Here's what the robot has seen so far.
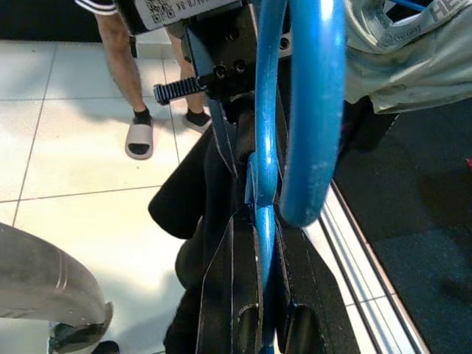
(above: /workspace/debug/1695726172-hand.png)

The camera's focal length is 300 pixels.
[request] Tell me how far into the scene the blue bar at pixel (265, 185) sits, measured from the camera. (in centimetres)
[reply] 8.0 cm
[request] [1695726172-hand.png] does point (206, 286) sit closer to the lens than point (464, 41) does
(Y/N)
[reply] Y
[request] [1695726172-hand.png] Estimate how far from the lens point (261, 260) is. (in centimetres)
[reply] 7.6 cm
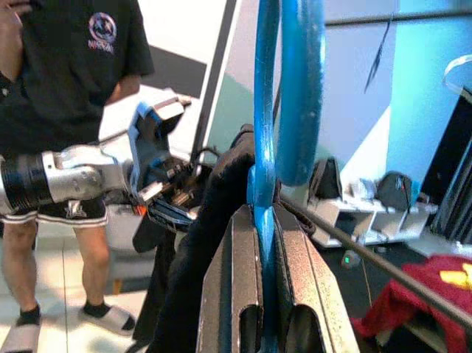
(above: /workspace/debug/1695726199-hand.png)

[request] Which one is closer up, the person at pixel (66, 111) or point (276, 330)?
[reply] point (276, 330)
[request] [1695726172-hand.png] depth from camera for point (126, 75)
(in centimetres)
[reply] 104.7 cm
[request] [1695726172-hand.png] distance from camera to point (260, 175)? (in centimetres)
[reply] 7.9 cm
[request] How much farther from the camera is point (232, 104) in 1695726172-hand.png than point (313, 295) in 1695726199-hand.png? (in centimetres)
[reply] 9.6 cm
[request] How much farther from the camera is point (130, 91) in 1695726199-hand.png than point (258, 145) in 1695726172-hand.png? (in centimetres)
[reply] 88.5 cm
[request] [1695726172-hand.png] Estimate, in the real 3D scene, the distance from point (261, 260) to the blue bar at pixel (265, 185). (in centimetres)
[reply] 1.9 cm
